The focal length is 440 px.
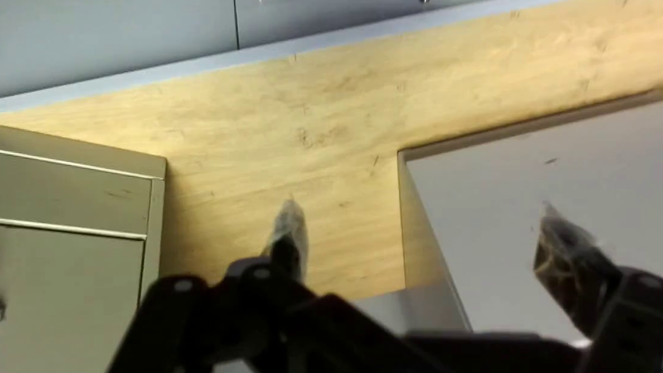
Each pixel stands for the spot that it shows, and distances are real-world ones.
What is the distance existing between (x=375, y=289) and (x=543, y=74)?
0.508m

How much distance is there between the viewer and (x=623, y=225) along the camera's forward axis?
1.595 feet

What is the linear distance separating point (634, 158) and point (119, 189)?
602 mm

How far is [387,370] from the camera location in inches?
2.90

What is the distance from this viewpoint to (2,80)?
1.621 feet

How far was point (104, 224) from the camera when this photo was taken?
463 millimetres

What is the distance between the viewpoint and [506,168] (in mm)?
549

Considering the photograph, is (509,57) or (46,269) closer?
(46,269)

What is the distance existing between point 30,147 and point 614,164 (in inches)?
26.24

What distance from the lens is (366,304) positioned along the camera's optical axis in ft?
2.995

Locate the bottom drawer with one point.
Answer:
[78, 297]

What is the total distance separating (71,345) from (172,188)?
23.8cm

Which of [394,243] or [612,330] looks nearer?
[612,330]

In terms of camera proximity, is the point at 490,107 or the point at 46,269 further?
the point at 490,107

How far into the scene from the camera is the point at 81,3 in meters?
0.461

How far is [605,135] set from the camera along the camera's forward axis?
21.94 inches

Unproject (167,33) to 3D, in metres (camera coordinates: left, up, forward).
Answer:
(0.182, 0.169, 0.494)

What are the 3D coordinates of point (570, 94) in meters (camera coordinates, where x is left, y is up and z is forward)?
(-0.299, 0.116, 0.560)
